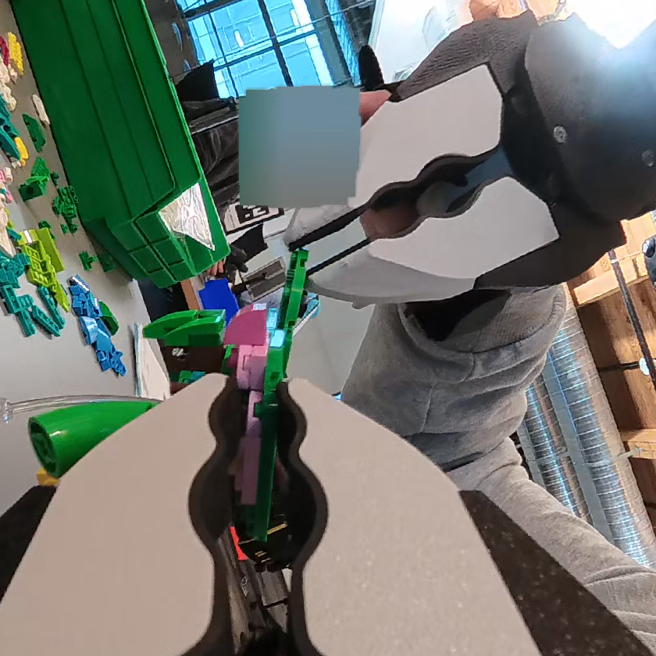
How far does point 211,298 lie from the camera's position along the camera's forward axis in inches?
81.23

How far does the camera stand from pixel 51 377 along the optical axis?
0.384 metres

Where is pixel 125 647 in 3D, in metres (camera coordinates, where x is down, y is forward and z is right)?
(0.036, 0.064, -0.023)

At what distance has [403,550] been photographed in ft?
0.269

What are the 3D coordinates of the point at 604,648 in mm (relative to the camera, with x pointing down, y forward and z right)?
(37, 71, 31)

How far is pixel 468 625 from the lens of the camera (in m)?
0.071

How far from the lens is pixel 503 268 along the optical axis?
221mm

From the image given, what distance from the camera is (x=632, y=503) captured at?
473.2cm

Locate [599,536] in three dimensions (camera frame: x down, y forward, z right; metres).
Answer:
(0.149, 0.439, 0.185)

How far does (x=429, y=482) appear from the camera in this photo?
0.096 meters

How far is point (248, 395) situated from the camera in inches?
5.31

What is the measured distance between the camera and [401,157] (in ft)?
0.695
